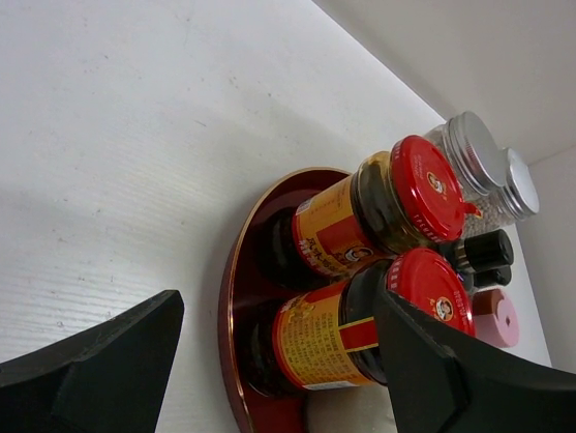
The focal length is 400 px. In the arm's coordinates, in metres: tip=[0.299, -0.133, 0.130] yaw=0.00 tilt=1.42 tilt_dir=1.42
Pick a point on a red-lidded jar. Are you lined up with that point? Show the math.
Red-lidded jar: at (313, 342)
Where the gripper would land if lowered straight down: (139, 355)
Offset right in the picture ≈ 0.059 m
Offset up in the picture ≈ 0.002 m
Picture right, in the arm's axes = (cos(yaw), sin(yaw)) = (cos(0.00), sin(0.00)) = (1.000, 0.000)
Picture up, in the arm's axes = (-sin(yaw), cos(yaw)) = (0.000, 1.000)
Move = offset right * picture right + offset up * picture up = 0.059 * (1.000, 0.000) + 0.002 * (0.000, 1.000) = (0.059, 0.002) m
Target = tip + move = (0.299, -0.133) + (0.059, 0.002) = (0.358, -0.131) m
Length of the move = sqrt(0.059^2 + 0.002^2) = 0.059 m
Lined up (within 0.02 m)? 0.059 >= 0.02, so no
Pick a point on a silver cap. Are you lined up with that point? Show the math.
Silver cap: at (518, 196)
Where the gripper would land if lowered straight down: (139, 355)
Offset right in the picture ≈ 0.201 m
Offset up in the picture ≈ 0.121 m
Picture right, in the arm's axes = (cos(yaw), sin(yaw)) = (cos(0.00), sin(0.00)) = (1.000, 0.000)
Picture up, in the arm's axes = (-sin(yaw), cos(yaw)) = (0.000, 1.000)
Move = offset right * picture right + offset up * picture up = 0.201 * (1.000, 0.000) + 0.121 * (0.000, 1.000) = (0.201, 0.121) m
Target = tip + move = (0.299, -0.133) + (0.201, 0.121) = (0.500, -0.012) m
Length of the move = sqrt(0.201^2 + 0.121^2) = 0.235 m
Lined up (within 0.02 m)? 0.235 >= 0.02, so no
